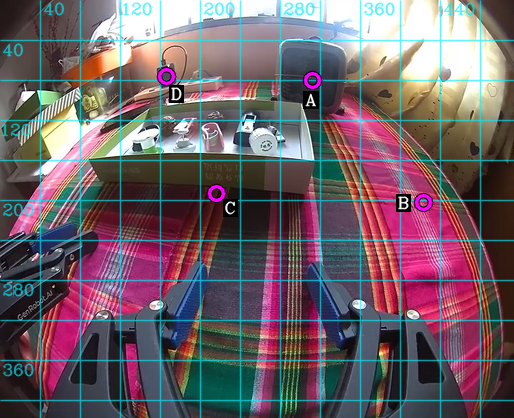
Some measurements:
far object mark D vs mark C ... mark D
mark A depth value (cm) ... 25.3
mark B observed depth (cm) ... 16.5
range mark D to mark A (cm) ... 39.0
